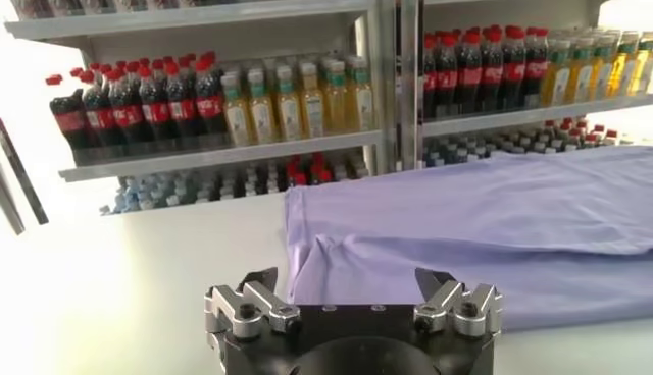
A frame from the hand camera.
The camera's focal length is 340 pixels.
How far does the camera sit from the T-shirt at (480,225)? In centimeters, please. 34.2 centimeters.
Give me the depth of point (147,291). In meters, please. 0.293 meters.
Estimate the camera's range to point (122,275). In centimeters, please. 31.5 centimeters.
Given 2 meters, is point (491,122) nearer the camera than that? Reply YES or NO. YES.
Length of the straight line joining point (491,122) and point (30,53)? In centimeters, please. 150.3 centimeters.
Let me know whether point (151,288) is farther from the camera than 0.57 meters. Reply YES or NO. NO.
